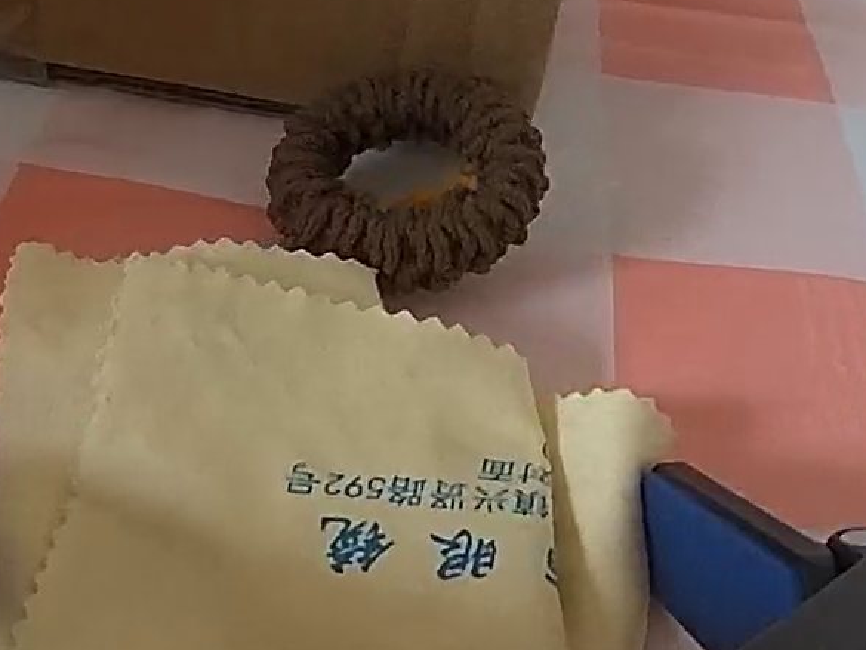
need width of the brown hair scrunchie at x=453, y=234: 47 millimeters
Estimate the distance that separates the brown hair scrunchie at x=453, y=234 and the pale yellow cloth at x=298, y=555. 67 millimeters
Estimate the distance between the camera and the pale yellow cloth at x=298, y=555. 130 millimeters
